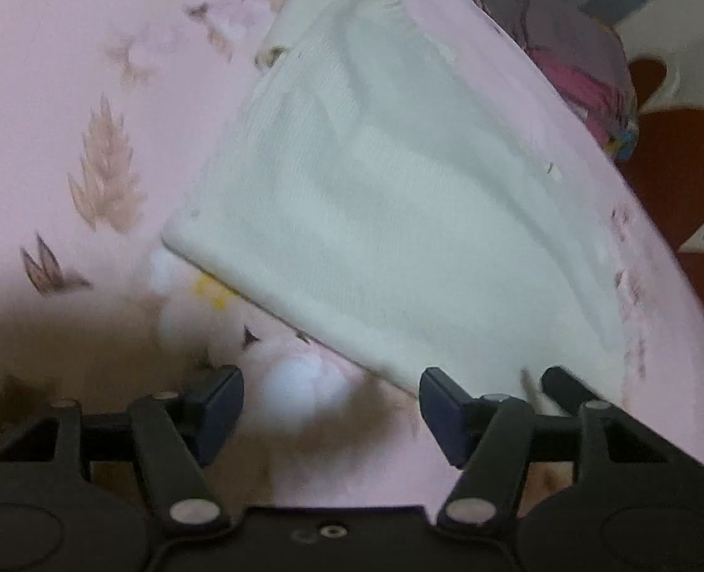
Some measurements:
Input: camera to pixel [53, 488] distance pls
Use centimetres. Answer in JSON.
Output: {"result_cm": 6}
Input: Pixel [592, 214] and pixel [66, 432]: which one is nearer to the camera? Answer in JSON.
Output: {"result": "pixel [66, 432]"}
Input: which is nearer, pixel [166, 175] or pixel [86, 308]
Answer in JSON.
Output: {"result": "pixel [86, 308]"}
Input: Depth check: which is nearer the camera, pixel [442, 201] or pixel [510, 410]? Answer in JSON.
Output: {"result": "pixel [510, 410]"}
